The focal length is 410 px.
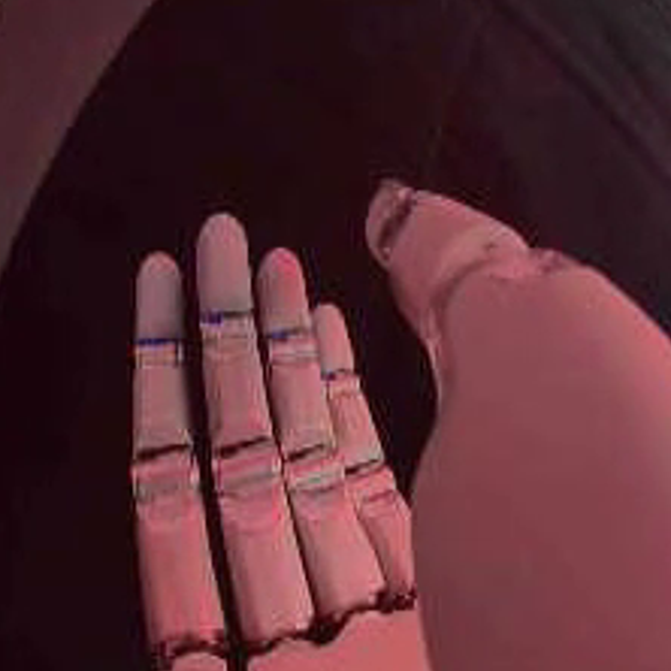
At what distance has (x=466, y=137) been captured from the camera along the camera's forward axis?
73.4 cm

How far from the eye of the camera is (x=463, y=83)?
753 millimetres

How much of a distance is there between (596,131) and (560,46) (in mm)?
207

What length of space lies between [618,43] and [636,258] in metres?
0.59

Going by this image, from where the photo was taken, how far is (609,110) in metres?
0.84

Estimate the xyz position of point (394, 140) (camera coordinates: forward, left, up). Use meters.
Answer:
(0.700, -0.095, 0.280)

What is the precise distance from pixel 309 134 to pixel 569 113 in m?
0.62

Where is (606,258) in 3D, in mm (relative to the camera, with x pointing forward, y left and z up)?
(764, -592, 150)

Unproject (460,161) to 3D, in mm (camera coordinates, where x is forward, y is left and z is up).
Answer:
(722, -225, 268)

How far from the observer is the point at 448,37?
76.4cm

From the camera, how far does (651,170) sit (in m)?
0.85

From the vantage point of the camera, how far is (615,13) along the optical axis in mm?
923

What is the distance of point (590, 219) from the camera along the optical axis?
2.531ft

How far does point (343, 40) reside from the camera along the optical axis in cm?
71.2

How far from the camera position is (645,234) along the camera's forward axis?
0.80 m

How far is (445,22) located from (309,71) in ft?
1.08
